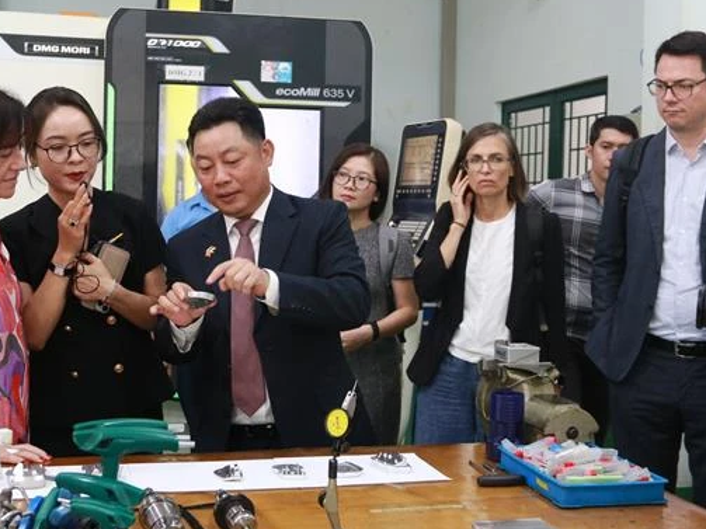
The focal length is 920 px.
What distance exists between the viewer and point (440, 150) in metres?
4.24

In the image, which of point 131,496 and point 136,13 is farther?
point 136,13

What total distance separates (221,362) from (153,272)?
0.34m

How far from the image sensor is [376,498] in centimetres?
167

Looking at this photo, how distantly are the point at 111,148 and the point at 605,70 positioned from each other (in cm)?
298

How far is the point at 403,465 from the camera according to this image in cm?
188

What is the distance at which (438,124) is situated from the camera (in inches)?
170

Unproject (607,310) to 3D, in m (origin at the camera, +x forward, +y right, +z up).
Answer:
(2.75, 0.74, -0.14)

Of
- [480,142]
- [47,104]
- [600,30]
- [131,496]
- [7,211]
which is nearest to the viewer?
[131,496]

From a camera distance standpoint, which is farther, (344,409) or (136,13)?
(136,13)

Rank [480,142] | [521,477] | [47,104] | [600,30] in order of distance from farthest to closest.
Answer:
[600,30] > [480,142] > [47,104] > [521,477]

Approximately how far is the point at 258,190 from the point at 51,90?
55 cm

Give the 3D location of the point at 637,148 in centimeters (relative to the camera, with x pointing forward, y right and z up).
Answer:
(278, 84, 34)

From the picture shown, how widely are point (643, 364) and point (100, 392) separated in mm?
1496

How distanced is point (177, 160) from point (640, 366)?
1781mm

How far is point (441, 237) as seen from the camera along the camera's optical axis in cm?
292

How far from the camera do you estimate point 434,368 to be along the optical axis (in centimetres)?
276

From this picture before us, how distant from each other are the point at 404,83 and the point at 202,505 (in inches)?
229

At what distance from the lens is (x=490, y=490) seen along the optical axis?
1762 millimetres

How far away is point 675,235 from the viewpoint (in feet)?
8.64

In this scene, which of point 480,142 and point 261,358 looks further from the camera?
point 480,142

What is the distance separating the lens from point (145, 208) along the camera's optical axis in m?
2.27

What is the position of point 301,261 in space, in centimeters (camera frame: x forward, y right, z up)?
(211, -12, 1)
